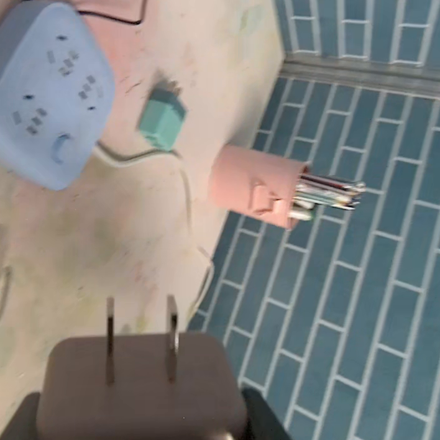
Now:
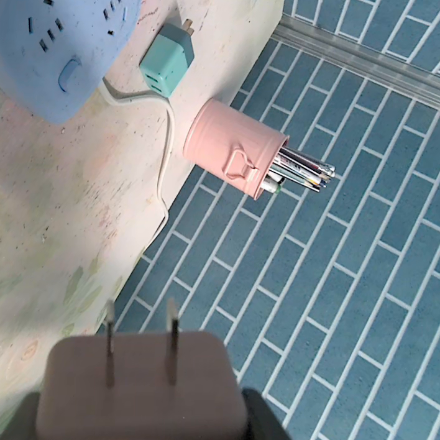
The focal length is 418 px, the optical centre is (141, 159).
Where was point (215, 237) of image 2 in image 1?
[266, 277]
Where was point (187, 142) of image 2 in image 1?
[212, 189]
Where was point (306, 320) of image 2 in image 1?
[378, 347]
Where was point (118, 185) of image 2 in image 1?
[147, 239]
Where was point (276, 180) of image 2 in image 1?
[308, 207]
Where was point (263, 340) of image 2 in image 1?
[337, 377]
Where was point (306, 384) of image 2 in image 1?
[395, 418]
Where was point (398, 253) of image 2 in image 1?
out of view
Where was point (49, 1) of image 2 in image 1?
[29, 96]
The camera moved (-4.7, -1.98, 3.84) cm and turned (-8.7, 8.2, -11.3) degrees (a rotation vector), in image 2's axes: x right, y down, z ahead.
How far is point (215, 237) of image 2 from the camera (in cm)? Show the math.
Same point in image 1: (266, 277)
Lens distortion: small, but non-square pixels can throw off triangulation
Depth ≈ 71.4 cm
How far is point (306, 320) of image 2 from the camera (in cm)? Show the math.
Same point in image 1: (378, 347)
Lens distortion: small, but non-square pixels can throw off triangulation
Depth ≈ 64.2 cm
